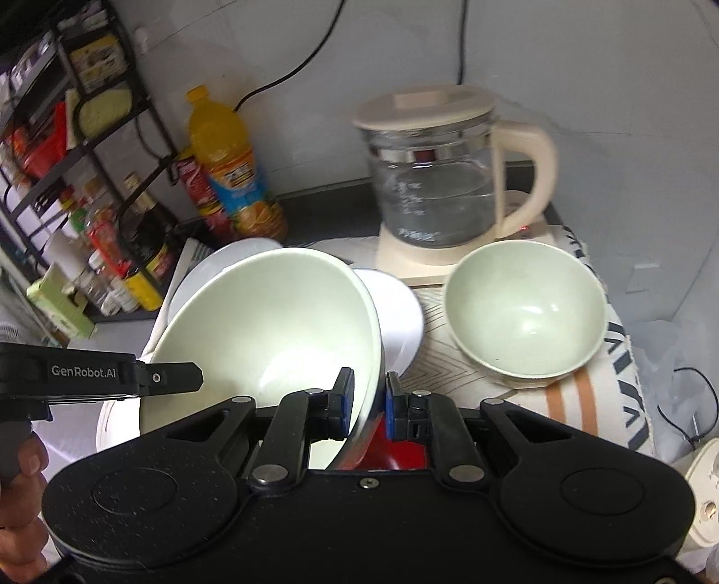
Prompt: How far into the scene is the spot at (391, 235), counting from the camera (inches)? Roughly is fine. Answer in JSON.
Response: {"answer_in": 15}

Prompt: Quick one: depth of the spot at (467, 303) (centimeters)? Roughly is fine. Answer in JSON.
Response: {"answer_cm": 31}

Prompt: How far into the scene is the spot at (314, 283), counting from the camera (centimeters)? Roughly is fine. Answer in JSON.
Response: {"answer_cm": 17}

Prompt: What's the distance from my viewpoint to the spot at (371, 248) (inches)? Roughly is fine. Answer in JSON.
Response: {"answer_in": 17}

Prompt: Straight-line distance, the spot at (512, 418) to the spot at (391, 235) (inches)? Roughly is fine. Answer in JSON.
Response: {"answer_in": 13}

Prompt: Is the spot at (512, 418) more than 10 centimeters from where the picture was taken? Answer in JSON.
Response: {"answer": false}

